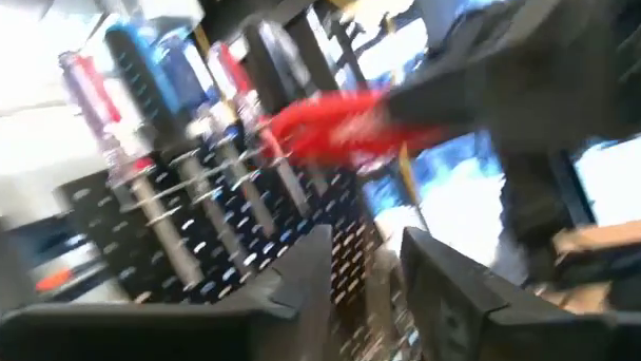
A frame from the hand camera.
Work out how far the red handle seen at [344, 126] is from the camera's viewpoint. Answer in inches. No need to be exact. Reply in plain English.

From the viewpoint of this photo, the red handle seen at [344, 126] is 5 in away.

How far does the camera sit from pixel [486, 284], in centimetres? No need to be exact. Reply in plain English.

The distance between the lens and pixel [486, 284] is 7 cm.

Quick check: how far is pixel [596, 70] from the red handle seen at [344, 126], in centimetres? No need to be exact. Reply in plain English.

The Euclidean distance from pixel [596, 70] to the red handle seen at [344, 126] measures 9 cm.

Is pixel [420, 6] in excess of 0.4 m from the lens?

Yes

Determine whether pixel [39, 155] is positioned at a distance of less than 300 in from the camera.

Yes

